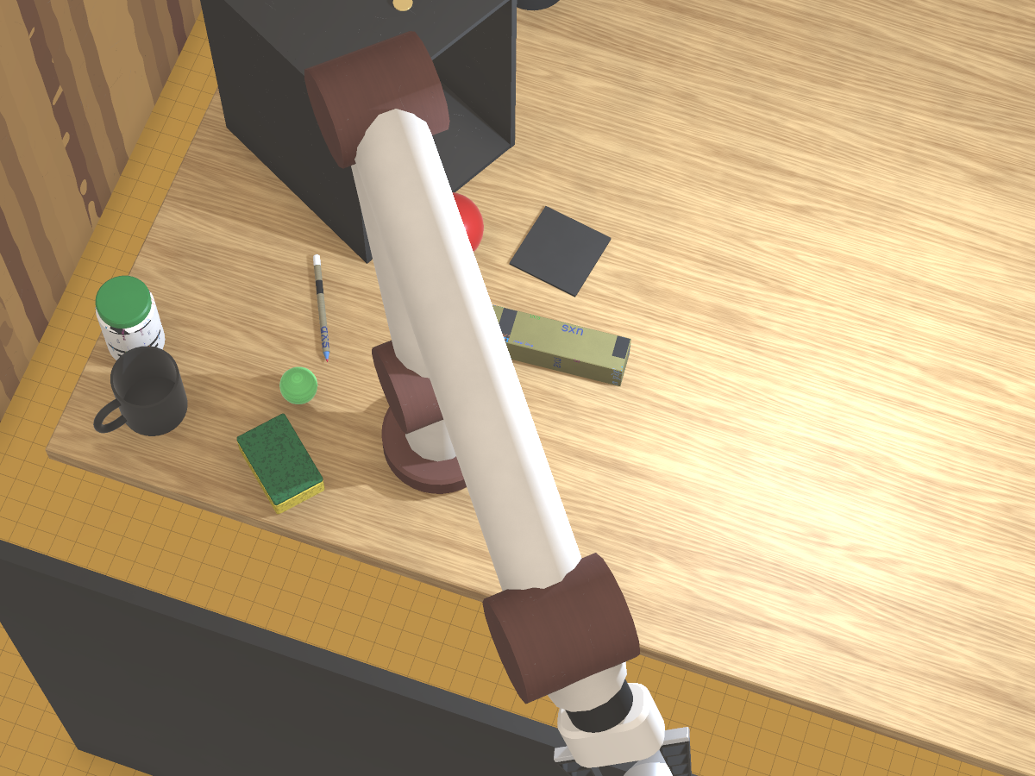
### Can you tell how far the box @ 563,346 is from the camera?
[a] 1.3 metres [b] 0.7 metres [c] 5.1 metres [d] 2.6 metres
d

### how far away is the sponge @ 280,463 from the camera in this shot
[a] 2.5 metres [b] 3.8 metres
a

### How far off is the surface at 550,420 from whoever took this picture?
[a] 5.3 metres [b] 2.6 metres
b

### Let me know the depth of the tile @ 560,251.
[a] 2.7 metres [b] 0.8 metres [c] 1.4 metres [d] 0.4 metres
a

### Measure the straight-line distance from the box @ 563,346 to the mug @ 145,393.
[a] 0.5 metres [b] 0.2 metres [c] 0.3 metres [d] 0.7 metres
a

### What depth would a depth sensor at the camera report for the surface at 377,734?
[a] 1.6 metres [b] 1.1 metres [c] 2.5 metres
c

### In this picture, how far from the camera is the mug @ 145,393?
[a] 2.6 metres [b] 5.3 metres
a

